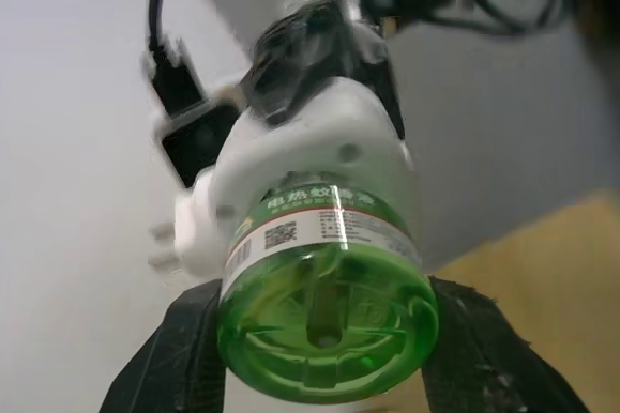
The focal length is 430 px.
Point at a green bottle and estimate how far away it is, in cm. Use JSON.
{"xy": [329, 309], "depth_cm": 7.6}
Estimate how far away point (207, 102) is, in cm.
18.8
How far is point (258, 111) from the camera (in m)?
0.104
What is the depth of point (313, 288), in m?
0.077
